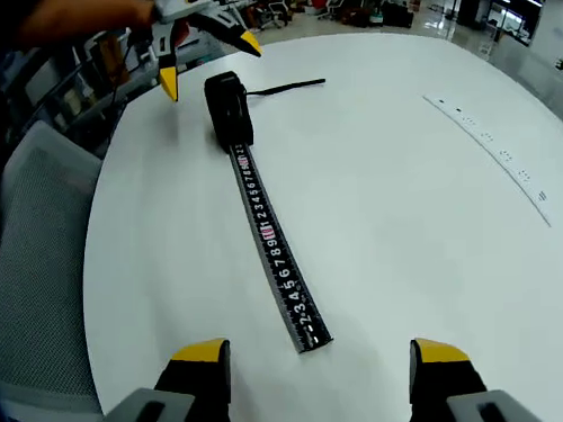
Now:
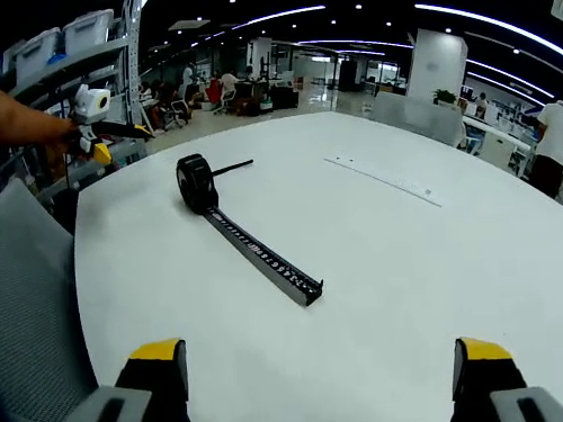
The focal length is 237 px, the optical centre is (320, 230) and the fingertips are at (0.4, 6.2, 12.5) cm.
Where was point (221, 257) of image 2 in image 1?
[231, 210]
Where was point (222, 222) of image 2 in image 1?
[244, 167]
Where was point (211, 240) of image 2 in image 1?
[226, 186]
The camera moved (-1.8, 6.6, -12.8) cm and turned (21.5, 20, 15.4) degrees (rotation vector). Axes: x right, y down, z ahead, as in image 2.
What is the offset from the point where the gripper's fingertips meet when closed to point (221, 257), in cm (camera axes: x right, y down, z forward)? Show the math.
Same point in image 1: (231, 210)
Lens distortion: small
With the camera's turn undone = (231, 210) rotated by (-21.5, -20, -15.4) degrees = (117, 354)
Disparity in x = 117 - 221 = -104 px
Pixels from centre = 117 - 320 = -203 px
Depth = (focal length × move right - pixels from centre × move ahead) / disparity = (237 × (-1.8) - (-203) × (-12.8)) / (-104) = (-426.6 - 2598.4) / (-104) = -3025 / (-104) = 29.1 cm
Right of the camera ≈ -13.0 cm
Down from the camera ≈ 3.5 cm
Offset = (right, down, depth) - fingertips = (-13.0, 3.5, 29.1) - (0.4, 6.2, 12.5) = (-13.4, -2.7, 16.6) cm
If I closed now, would that point be between the fingertips? no
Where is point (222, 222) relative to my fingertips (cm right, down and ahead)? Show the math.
Same point in image 1: (244, 167)
Lens distortion: small
With the camera's turn undone = (244, 167) rotated by (-21.5, -20, -15.4) degrees = (133, 293)
Disparity in x = 133 - 222 = -89 px
Pixels from centre = 133 - 320 = -187 px
Depth = (focal length × move right - pixels from centre × move ahead) / disparity = (237 × (-1.8) - (-187) × (-12.8)) / (-89) = (-426.6 - 2393.6) / (-89) = -2820.2 / (-89) = 31.7 cm
Right of the camera ≈ -13.9 cm
Down from the camera ≈ -1.1 cm
Offset = (right, down, depth) - fingertips = (-13.9, -1.1, 31.7) - (0.4, 6.2, 12.5) = (-14.3, -7.3, 19.2) cm
If I closed now, would that point be between the fingertips? no
